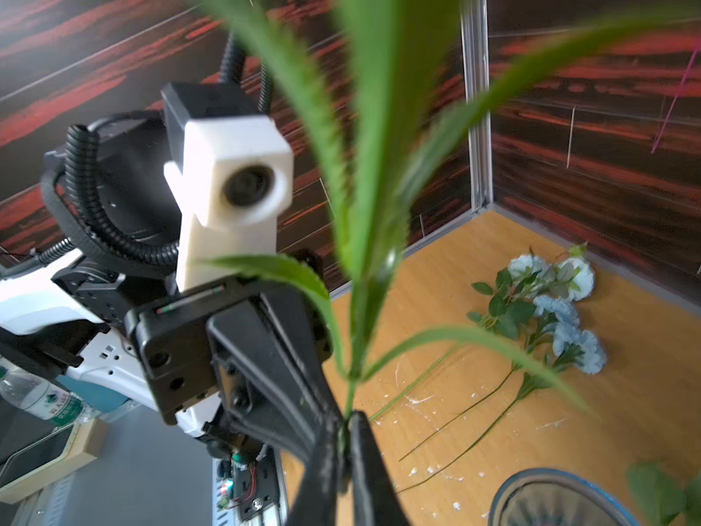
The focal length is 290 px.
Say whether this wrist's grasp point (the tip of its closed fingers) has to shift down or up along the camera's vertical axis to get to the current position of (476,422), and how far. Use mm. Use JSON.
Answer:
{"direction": "down", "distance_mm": 186}

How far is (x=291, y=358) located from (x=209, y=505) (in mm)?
582

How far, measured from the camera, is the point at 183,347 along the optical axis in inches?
5.24

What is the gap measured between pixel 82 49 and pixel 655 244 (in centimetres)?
98.8

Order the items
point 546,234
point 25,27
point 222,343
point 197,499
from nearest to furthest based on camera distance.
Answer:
point 222,343
point 25,27
point 197,499
point 546,234

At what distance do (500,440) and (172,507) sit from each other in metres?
0.587

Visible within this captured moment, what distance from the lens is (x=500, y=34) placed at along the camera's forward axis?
0.610m

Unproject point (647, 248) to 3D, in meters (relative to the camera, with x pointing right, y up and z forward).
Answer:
(0.520, 0.024, 0.543)

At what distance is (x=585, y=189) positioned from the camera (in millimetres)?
597

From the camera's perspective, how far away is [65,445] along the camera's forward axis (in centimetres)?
66.5

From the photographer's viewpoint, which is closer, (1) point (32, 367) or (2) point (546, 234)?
(1) point (32, 367)

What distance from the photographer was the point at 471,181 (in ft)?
2.835

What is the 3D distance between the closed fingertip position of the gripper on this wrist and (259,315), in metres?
0.061

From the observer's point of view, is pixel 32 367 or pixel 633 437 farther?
pixel 633 437

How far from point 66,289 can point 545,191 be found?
0.842 m

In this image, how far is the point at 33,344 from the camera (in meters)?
0.322

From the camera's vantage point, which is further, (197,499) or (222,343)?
(197,499)

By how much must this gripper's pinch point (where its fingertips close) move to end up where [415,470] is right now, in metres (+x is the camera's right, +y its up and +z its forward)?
(0.103, -0.248, 0.364)

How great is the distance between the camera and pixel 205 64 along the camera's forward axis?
1.660ft

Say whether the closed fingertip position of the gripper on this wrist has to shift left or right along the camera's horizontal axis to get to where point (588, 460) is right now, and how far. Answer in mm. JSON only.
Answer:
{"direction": "right", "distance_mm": 320}

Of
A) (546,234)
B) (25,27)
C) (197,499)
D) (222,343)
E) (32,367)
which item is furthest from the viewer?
(546,234)

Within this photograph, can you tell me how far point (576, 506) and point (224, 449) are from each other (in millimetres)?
472

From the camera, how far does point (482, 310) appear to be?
0.622 metres

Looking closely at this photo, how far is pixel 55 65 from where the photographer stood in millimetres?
434

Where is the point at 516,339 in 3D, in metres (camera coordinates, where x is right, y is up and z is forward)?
(0.299, -0.129, 0.550)

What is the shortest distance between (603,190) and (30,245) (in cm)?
108.7

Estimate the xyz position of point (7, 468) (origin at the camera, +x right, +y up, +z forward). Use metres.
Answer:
(-0.825, -0.459, 0.667)
